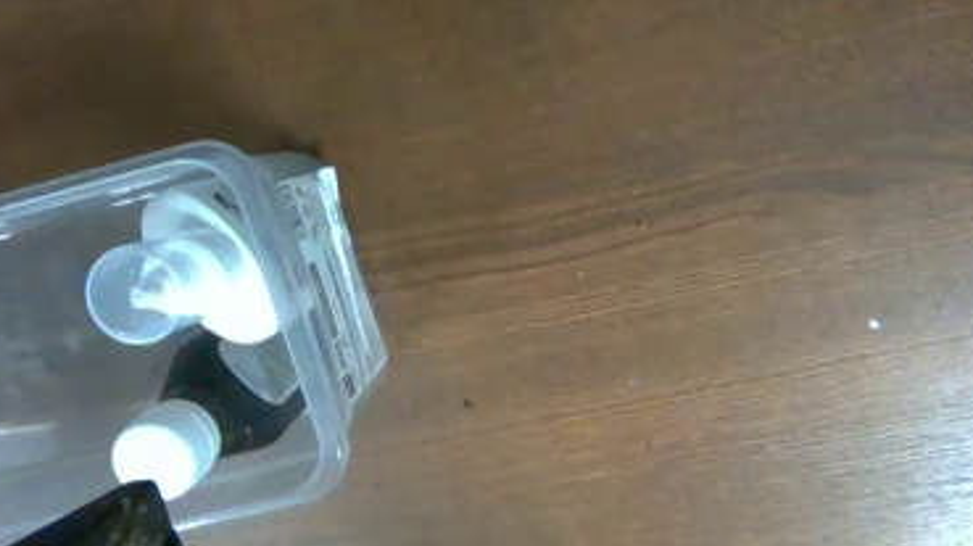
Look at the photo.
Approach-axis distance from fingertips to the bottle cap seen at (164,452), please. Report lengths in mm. 156 mm forward.
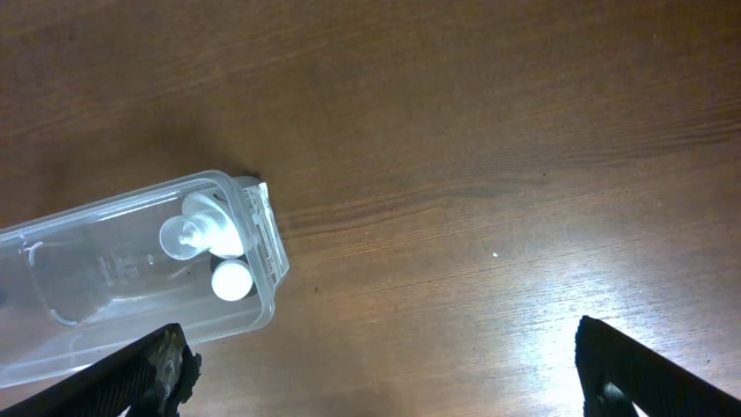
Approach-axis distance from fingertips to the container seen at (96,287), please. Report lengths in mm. 270 mm forward.
